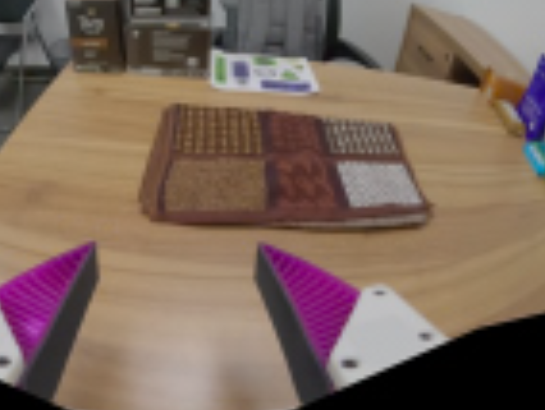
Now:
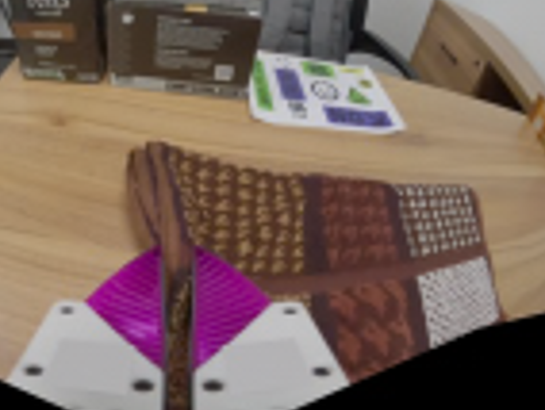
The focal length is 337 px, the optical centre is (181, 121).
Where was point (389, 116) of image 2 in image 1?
[310, 85]
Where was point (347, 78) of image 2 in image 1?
[285, 65]
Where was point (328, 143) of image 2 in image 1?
[257, 99]
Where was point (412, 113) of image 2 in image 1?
[334, 83]
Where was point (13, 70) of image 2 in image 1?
[69, 67]
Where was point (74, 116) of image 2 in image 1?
[107, 89]
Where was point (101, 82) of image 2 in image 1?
[123, 72]
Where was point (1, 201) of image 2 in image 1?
[66, 126]
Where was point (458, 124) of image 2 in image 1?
[381, 90]
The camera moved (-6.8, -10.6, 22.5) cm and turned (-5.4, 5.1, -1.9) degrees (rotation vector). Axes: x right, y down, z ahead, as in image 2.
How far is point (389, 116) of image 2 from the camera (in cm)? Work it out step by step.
Match in image 1: (310, 85)
Lens distortion: too large to triangulate
Depth by eye ≈ 35.0 cm
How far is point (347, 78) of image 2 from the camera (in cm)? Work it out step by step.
Match in image 1: (285, 65)
Lens distortion: too large to triangulate
Depth by eye ≈ 40.3 cm
